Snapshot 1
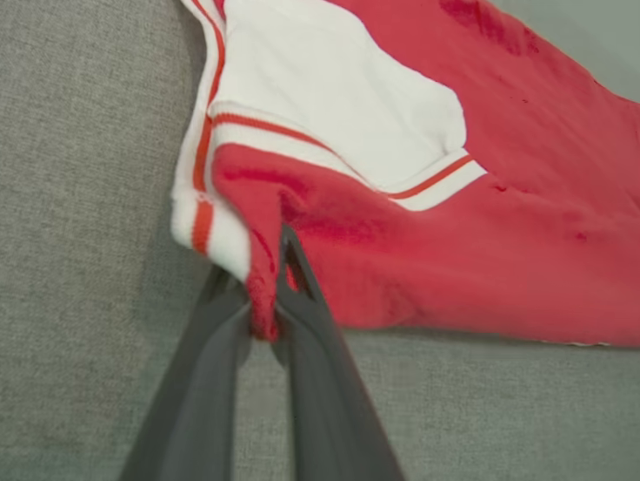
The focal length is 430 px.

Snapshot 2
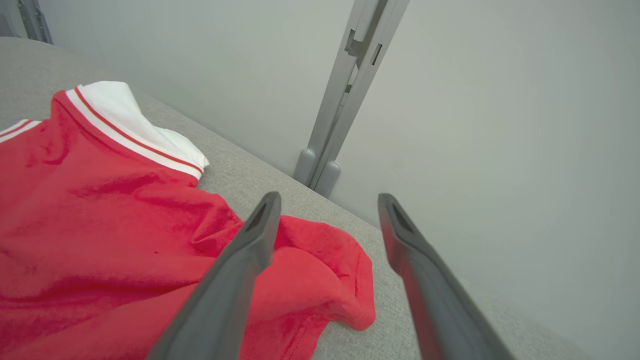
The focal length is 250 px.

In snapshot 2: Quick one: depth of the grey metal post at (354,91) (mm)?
484
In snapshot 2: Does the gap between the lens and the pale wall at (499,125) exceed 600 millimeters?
No
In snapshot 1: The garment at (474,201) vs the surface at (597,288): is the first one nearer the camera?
Yes
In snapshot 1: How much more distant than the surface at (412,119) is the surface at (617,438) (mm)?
47
